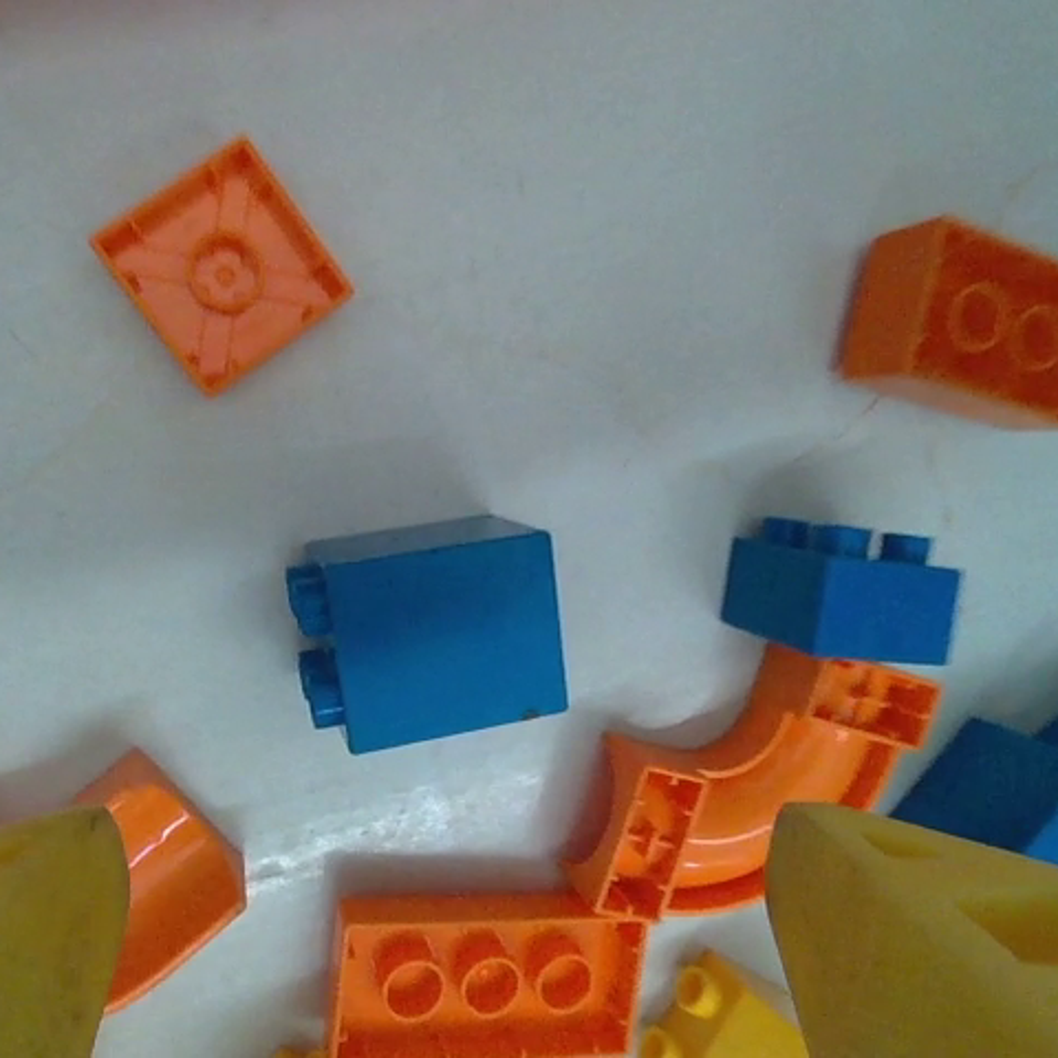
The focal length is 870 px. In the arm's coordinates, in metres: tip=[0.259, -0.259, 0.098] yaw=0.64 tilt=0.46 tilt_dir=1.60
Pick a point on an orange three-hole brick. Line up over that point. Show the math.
Orange three-hole brick: pixel (486, 970)
Going straight down, the gripper lands at: (362, 723)
Offset right in the picture ~ 0.028 m
Offset up in the picture ~ -0.061 m
Picture right, in the arm's axes = (cos(yaw), sin(yaw)) = (cos(0.64), sin(0.64)) = (0.802, 0.597)
Picture up, in the arm's axes = (-sin(yaw), cos(yaw)) = (-0.597, 0.802)
Move = offset right * picture right + offset up * picture up = 0.028 * (0.802, 0.597) + (-0.061) * (-0.597, 0.802) = (0.059, -0.032) m
New position = tip + move = (0.259, -0.259) + (0.059, -0.032) = (0.318, -0.291) m
Distance to move = sqrt(0.059**2 + (-0.032)**2) = 0.067 m
Lined up before moving (within 0.02 m)? 0.067 >= 0.02, so no
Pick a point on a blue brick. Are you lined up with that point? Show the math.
Blue brick: pixel (430, 629)
Going straight down, the gripper lands at: (362, 723)
Offset right in the picture ~ 0.011 m
Offset up in the picture ~ 0.015 m
Picture right, in the arm's axes = (cos(yaw), sin(yaw)) = (cos(0.64), sin(0.64)) = (0.802, 0.597)
Picture up, in the arm's axes = (-sin(yaw), cos(yaw)) = (-0.597, 0.802)
Move = offset right * picture right + offset up * picture up = 0.011 * (0.802, 0.597) + 0.015 * (-0.597, 0.802) = (0.000, 0.019) m
New position = tip + move = (0.259, -0.259) + (0.000, 0.019) = (0.259, -0.240) m
Distance to move = sqrt(0.000**2 + 0.019**2) = 0.019 m
Lined up (within 0.02 m)? 0.019 < 0.02, so yes
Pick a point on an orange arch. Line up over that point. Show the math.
Orange arch: pixel (761, 772)
Going straight down, the gripper lands at: (362, 723)
Offset right in the picture ~ 0.088 m
Offset up in the picture ~ -0.023 m
Picture right, in the arm's axes = (cos(yaw), sin(yaw)) = (cos(0.64), sin(0.64)) = (0.802, 0.597)
Picture up, in the arm's axes = (-sin(yaw), cos(yaw)) = (-0.597, 0.802)
Move = offset right * picture right + offset up * picture up = 0.088 * (0.802, 0.597) + (-0.023) * (-0.597, 0.802) = (0.084, 0.034) m
New position = tip + move = (0.259, -0.259) + (0.084, 0.034) = (0.343, -0.225) m
Distance to move = sqrt(0.084**2 + 0.034**2) = 0.091 m
Lined up before moving (within 0.02 m)? 0.091 >= 0.02, so no
